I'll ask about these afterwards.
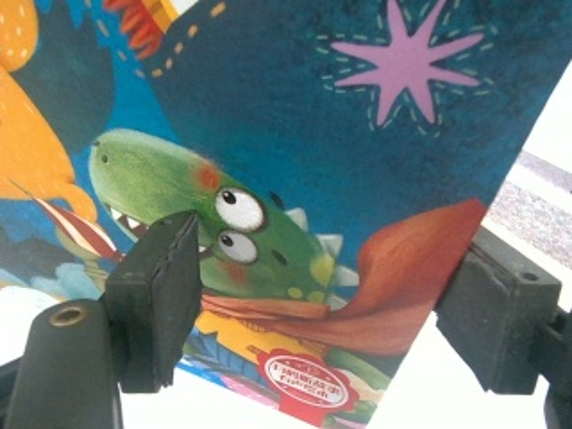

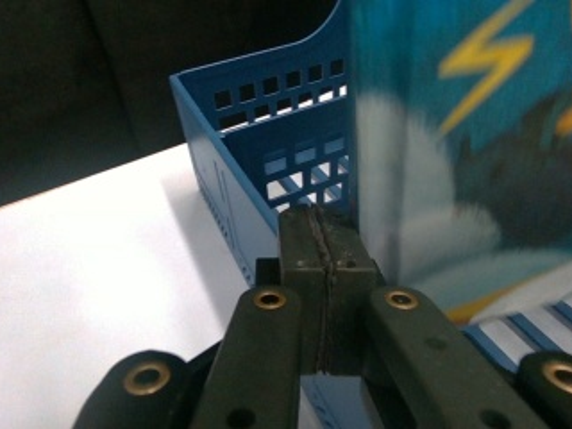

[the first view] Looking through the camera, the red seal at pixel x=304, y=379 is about 5.4 in away.
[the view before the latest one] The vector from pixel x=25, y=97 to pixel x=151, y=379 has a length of 2.7 in.
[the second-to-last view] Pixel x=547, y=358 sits 2.6 in from the camera.
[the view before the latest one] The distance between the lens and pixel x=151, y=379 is 2.8 in.
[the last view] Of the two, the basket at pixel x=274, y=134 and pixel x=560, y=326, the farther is the basket at pixel x=274, y=134.
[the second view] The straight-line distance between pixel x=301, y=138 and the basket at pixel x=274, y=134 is 0.9 in.
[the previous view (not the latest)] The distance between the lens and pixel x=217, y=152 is 3.0 in.
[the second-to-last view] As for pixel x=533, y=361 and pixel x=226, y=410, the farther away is pixel x=226, y=410.
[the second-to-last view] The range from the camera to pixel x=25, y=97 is 3.4 in.
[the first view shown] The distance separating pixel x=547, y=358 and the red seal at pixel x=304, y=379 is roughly 3.4 in.
